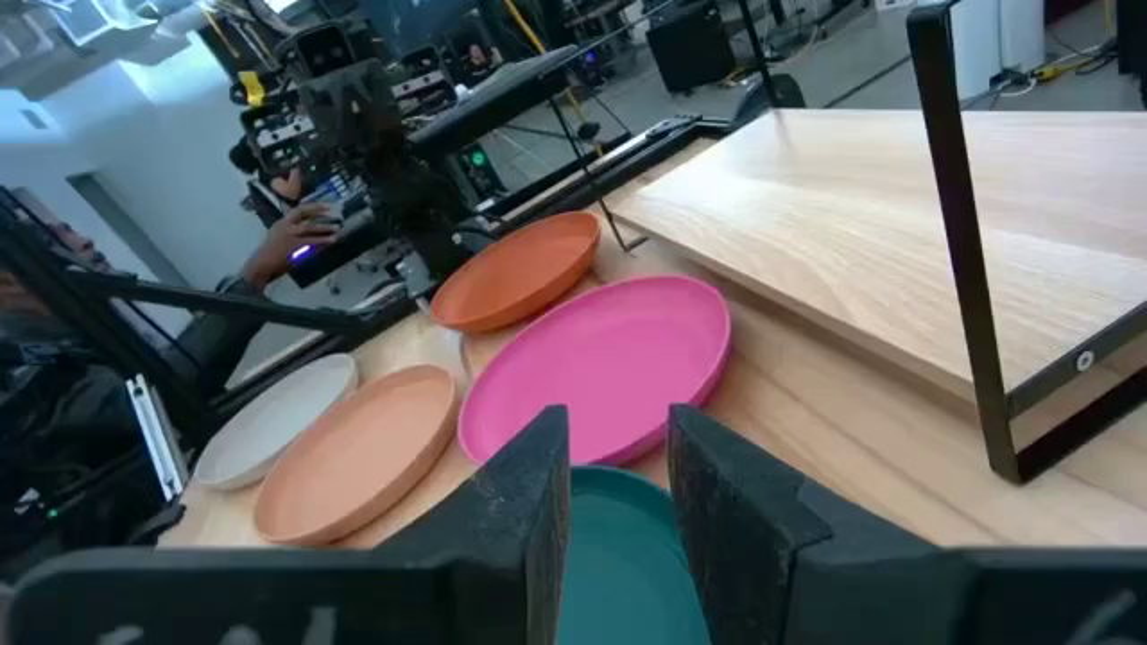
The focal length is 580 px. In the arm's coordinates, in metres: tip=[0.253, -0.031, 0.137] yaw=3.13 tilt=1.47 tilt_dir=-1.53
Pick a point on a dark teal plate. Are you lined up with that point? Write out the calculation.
Dark teal plate: pixel (617, 536)
Going straight down, the gripper lands: below the picture
Error right in the picture ≈ -0.058 m
Error up in the picture ≈ 0.116 m
Picture right, in the arm's axes = (cos(yaw), sin(yaw)) = (cos(3.13), sin(3.13)) = (-1.000, 0.012)
Picture up, in the arm's axes = (-sin(yaw), cos(yaw)) = (-0.012, -1.000)
Move = error right × picture right + error up × picture up = -0.058 × (-1.000, 0.012) + 0.116 × (-0.012, -1.000) = (0.057, -0.117) m
Target = tip + move = (0.253, -0.031) + (0.057, -0.117) = (0.310, -0.148) m
Length of the move = √(0.057² + (-0.117)²) = 0.130 m
Lined up (within 0.02 m)? 0.130 ≥ 0.02, so no
